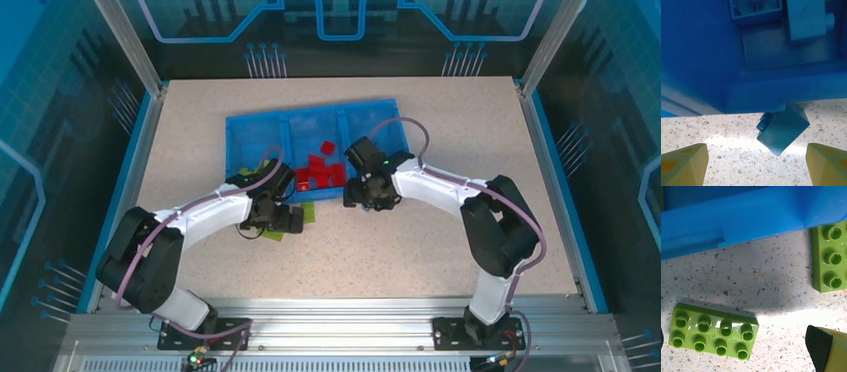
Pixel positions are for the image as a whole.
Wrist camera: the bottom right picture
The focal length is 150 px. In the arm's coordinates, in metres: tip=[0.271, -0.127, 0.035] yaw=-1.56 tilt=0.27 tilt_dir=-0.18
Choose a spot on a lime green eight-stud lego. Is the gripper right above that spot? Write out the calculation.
Lime green eight-stud lego: at (713, 335)
Spot straight below the gripper: (733, 319)
Offset right in the picture ≈ -0.014 m
Offset up in the picture ≈ -0.012 m
Picture right, in the arm's axes = (cos(yaw), sin(yaw)) = (cos(-1.56), sin(-1.56)) = (0.011, -1.000)
Picture up, in the arm's axes = (-sin(yaw), cos(yaw)) = (1.000, 0.011)
Move = offset right * picture right + offset up * picture up = -0.014 * (0.011, -1.000) + (-0.012) * (1.000, 0.011) = (-0.012, 0.014) m
Goal = tip + move = (0.271, -0.127) + (-0.012, 0.014) = (0.259, -0.113) m
Distance to move = sqrt((-0.012)^2 + 0.014^2) = 0.018 m
Lined up (within 0.02 m)? 0.018 < 0.02, so yes
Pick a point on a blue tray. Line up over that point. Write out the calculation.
Blue tray: at (724, 228)
Spot straight below the gripper: (733, 319)
Offset right in the picture ≈ -0.004 m
Offset up in the picture ≈ 0.059 m
Picture right, in the arm's axes = (cos(yaw), sin(yaw)) = (cos(-1.56), sin(-1.56)) = (0.011, -1.000)
Picture up, in the arm's axes = (-sin(yaw), cos(yaw)) = (1.000, 0.011)
Move = offset right * picture right + offset up * picture up = -0.004 * (0.011, -1.000) + 0.059 * (1.000, 0.011) = (0.059, 0.005) m
Goal = tip + move = (0.271, -0.127) + (0.059, 0.005) = (0.330, -0.122) m
Distance to move = sqrt(0.059^2 + 0.005^2) = 0.059 m
Lined up before moving (within 0.02 m)? 0.059 >= 0.02, so no
